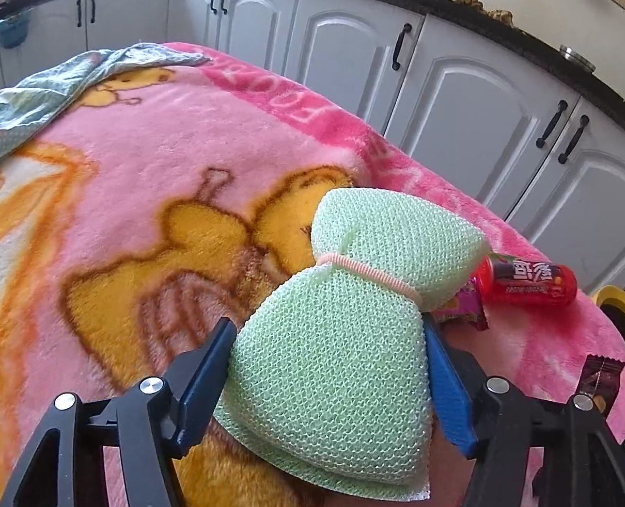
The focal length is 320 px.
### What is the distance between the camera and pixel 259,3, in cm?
79.6 cm

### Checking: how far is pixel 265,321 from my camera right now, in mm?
109 mm

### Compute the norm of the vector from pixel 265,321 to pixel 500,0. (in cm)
131.4 cm

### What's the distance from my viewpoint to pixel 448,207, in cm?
24.1 cm

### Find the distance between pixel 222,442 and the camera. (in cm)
10.7 cm

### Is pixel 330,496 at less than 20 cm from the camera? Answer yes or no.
Yes

